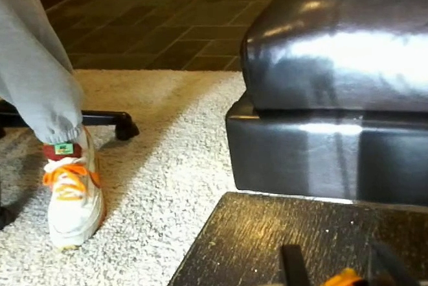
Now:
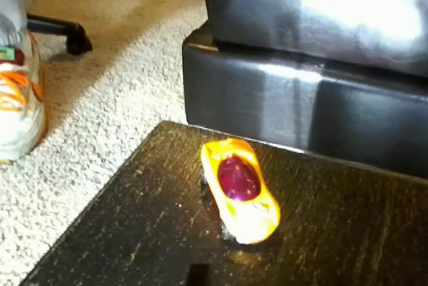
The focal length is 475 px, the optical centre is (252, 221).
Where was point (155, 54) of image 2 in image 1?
[196, 128]
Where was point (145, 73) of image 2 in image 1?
[189, 148]
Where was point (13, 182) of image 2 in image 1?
[80, 266]
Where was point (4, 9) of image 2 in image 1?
[63, 110]
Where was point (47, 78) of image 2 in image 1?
[101, 165]
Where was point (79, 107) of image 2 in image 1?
[133, 187]
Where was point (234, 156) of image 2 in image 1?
moved
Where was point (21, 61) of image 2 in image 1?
[79, 154]
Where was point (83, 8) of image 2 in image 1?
[127, 97]
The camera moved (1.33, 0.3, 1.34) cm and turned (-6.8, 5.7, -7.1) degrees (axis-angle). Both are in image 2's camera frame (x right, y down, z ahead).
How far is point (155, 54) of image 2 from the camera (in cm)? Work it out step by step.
Same point in image 1: (196, 128)
Lens distortion: small
Without the rotation = (196, 128) rotated by (6.8, -5.7, 7.1) degrees = (161, 56)
Disparity in x = 161 − 155 = 6 px, too small to triangulate
Depth by eye ≈ 118.7 cm
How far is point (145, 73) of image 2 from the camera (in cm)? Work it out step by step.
Same point in image 1: (189, 148)
Lens distortion: small
Without the rotation = (189, 148) rotated by (6.8, -5.7, 7.1) degrees = (151, 77)
Disparity in x = 151 − 145 = 6 px, too small to triangulate
Depth by eye ≈ 112.4 cm
